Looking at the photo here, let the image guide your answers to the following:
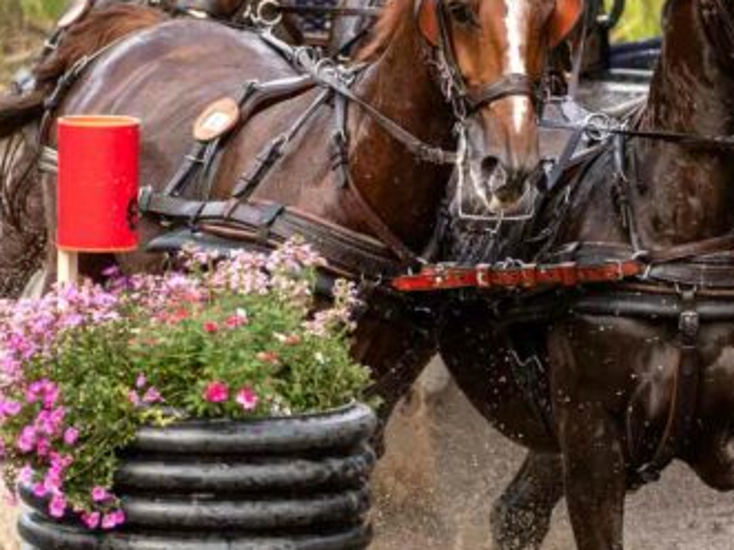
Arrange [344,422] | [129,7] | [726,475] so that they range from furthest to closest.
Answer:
1. [129,7]
2. [726,475]
3. [344,422]

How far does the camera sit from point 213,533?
11327mm

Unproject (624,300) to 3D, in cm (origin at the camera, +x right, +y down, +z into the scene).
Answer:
(58, 6, 1402)

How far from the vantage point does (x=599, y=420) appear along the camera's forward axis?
1412cm

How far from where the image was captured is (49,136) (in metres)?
17.3

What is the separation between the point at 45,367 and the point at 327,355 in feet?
1.76

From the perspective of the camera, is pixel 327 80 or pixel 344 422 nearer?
pixel 344 422

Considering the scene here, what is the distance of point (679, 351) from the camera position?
14.0 m

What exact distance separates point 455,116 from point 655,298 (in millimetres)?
647

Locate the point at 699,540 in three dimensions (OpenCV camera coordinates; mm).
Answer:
(933, 743, 17529)

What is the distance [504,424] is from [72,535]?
374 centimetres

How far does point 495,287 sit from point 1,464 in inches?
96.6

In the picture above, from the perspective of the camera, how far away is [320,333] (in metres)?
11.9

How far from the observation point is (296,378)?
38.2 ft

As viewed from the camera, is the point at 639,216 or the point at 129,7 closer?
the point at 639,216

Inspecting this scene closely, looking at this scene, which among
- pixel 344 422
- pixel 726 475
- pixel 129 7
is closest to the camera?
pixel 344 422

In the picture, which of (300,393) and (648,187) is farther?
(648,187)

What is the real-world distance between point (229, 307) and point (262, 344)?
0.86ft

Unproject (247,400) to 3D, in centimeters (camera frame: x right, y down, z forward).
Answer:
(-22, 23, 1135)

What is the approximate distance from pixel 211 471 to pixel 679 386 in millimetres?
2785

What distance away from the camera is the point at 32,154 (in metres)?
18.0

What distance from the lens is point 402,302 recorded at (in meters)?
14.5

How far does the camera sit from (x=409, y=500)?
18.4 metres
